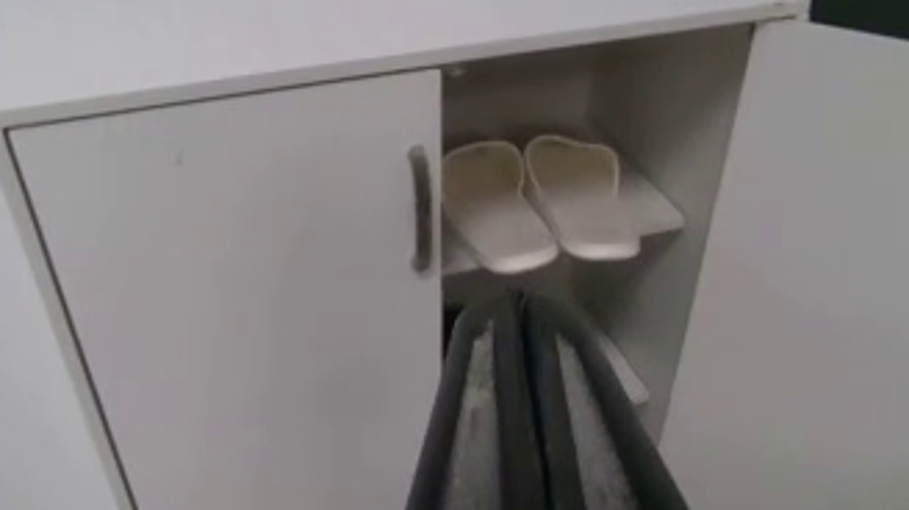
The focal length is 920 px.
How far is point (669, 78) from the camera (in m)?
0.735
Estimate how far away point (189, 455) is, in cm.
64.4
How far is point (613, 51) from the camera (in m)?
0.814
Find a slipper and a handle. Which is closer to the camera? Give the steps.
Slipper: at (575, 167), depth: about 77.0 cm
Handle: at (422, 162), depth: about 55.1 cm
Comparison: 55.1 < 77.0
Answer: handle
